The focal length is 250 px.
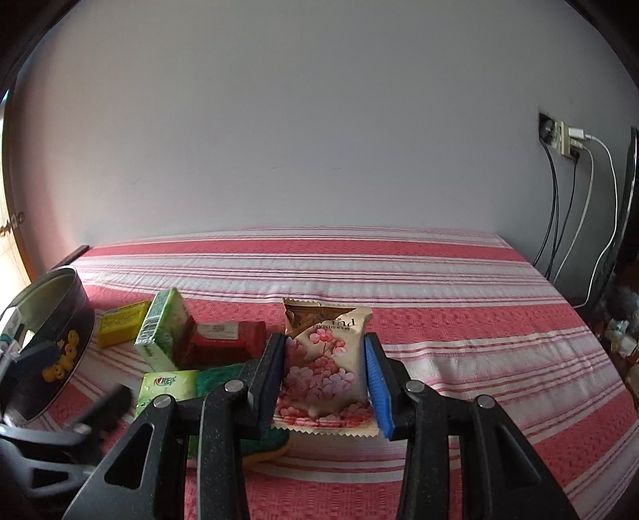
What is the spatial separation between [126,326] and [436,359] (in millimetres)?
309

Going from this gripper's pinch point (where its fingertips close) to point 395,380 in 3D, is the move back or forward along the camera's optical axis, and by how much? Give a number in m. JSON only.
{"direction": "back", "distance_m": 0.046}

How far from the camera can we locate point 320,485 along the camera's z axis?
107mm

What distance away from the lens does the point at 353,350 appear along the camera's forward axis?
0.114 meters

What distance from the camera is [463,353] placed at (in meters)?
0.187

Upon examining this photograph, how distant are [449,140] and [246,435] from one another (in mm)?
496

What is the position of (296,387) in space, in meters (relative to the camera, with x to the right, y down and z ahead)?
(-0.011, 0.052, 0.105)

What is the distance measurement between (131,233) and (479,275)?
655 mm

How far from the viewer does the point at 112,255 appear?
0.393m

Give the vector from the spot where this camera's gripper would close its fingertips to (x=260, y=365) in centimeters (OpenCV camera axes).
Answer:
(-2.6, 0.0, -3.6)

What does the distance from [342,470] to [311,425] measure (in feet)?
0.195

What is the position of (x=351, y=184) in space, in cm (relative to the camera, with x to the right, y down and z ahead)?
(5.1, -15.7, 40.5)

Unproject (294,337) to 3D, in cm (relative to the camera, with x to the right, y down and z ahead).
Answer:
(-1.4, 3.1, 12.1)

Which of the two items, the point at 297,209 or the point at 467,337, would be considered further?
the point at 297,209

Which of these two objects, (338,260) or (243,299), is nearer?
(243,299)

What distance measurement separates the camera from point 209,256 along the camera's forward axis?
356mm

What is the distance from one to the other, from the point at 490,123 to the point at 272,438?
58.7 cm

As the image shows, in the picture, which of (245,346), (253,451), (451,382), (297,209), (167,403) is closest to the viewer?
(167,403)

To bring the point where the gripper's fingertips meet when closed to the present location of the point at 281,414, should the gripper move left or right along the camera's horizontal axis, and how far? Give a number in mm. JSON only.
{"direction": "left", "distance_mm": 19}

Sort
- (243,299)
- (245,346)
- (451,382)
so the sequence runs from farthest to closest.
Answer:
(243,299) → (245,346) → (451,382)

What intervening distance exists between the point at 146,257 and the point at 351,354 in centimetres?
43.4

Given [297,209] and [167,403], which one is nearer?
[167,403]

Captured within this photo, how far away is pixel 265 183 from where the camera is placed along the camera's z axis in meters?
0.395

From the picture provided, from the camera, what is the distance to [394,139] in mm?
363

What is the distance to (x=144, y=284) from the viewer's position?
29.6 centimetres

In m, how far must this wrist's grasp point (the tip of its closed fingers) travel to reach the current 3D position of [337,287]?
0.154

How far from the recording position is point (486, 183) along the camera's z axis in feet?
1.320
